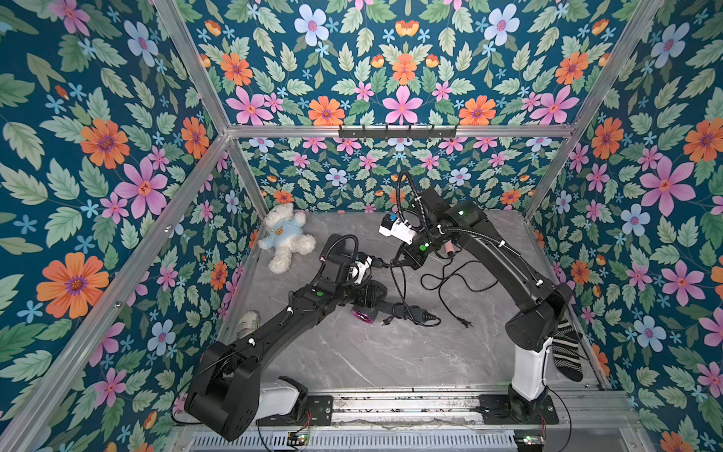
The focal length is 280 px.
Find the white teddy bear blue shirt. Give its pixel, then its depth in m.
(286, 235), 1.052 m
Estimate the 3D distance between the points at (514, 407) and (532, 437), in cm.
14.1
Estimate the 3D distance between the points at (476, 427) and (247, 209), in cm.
110.3
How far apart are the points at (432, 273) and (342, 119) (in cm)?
62.7
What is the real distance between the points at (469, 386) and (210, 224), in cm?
95.7
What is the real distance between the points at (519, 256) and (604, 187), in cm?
58.7
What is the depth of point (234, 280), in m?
1.03
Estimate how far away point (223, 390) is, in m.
0.42
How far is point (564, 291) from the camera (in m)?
0.49
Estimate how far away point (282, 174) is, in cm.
110.6
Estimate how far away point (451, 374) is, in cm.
81.6
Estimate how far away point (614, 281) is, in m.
0.83
